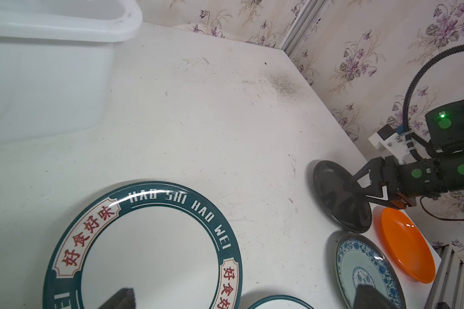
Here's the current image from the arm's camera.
Sharing only one half of the picture, right or left, which half would mostly show the plastic bin at pixel column 26, row 32? Answer in JSON. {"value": "left"}
Pulling the lettered plate at pixel column 151, row 239 toward the side edge of the photo it's farthest from: left or right? Answer in JSON. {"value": "right"}
Suppose two grippers wait at opposite side edges of the image. Which one, right or left, has the longer reach to the lettered plate at pixel column 151, row 239? Answer in JSON. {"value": "right"}
Would the plastic bin at pixel column 26, row 32 appear on the right or left if this photo were shown unmirrored? Answer in JSON. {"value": "left"}
